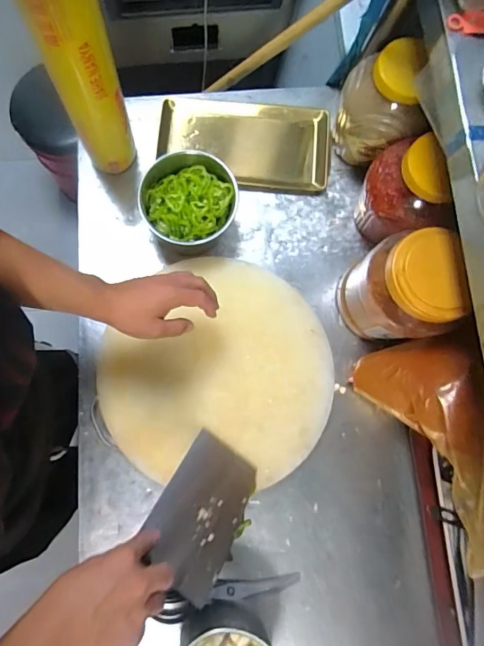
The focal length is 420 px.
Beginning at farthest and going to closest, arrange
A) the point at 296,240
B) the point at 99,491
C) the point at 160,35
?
the point at 160,35, the point at 296,240, the point at 99,491

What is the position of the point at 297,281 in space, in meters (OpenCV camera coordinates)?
(0.089, -0.075, 0.744)

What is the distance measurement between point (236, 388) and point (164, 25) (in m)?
1.212

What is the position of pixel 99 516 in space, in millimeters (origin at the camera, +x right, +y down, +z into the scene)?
(-226, 298, 647)

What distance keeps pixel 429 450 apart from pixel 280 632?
0.348 metres

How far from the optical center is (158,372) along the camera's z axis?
658 millimetres

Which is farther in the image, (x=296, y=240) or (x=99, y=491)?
(x=296, y=240)

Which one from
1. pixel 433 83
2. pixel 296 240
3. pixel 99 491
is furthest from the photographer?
pixel 296 240

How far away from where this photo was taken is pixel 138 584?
40.2 cm

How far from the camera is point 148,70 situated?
1.401 m

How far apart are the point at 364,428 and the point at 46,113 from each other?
1.091 meters

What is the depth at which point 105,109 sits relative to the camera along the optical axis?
1.841 feet

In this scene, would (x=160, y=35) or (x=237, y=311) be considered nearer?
(x=237, y=311)

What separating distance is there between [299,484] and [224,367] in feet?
0.717

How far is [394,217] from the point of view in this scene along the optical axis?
25.95 inches

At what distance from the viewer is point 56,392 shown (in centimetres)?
60.9

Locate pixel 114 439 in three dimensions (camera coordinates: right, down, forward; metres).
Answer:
(-0.201, 0.177, 0.638)

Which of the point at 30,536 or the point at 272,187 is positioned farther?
the point at 272,187

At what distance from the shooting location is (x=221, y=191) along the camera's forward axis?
662 mm

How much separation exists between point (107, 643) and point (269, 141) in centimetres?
78.8

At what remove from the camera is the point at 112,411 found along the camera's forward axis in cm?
64.1

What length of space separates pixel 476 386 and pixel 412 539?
0.870 feet

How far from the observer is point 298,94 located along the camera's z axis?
0.832m
